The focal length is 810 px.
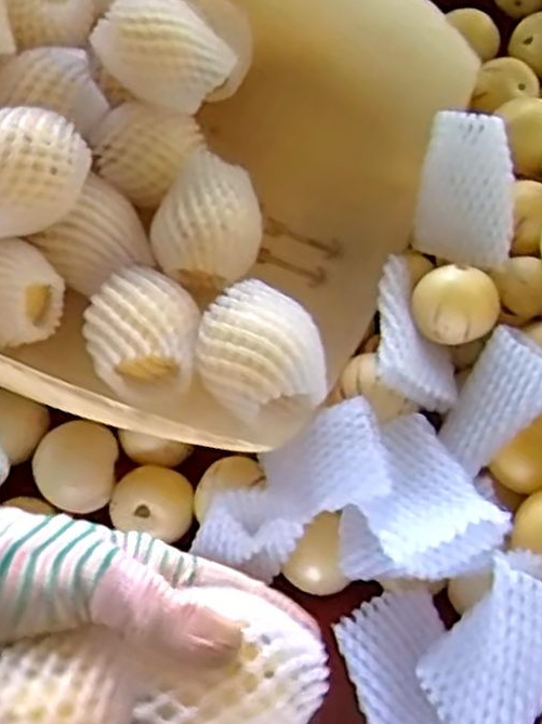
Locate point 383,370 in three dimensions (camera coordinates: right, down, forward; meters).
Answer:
(0.061, 0.004, 0.433)

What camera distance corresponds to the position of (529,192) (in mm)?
490

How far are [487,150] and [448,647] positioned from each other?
0.890 ft

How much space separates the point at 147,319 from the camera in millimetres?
428

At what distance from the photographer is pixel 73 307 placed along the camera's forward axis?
490mm

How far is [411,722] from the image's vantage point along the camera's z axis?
402 millimetres

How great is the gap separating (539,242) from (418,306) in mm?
85

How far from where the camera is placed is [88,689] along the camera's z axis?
28.3 cm

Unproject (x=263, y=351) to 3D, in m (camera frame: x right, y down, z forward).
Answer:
(-0.003, -0.006, 0.414)

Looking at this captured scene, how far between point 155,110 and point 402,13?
0.525ft

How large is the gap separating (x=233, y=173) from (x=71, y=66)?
11.7 cm

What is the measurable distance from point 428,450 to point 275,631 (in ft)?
0.52

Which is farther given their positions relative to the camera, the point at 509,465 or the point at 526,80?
the point at 526,80

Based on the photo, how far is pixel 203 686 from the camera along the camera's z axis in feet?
0.97

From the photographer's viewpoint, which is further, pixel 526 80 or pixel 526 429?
pixel 526 80

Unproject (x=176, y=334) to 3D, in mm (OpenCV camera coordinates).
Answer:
(-49, -15, 430)

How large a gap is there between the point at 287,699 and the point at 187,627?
48 mm

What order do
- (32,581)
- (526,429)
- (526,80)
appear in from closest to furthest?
(32,581)
(526,429)
(526,80)

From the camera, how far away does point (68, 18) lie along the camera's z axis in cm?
48.5

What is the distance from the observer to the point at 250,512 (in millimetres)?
428

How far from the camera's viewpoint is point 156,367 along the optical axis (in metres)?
0.45

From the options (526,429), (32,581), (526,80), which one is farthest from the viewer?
(526,80)
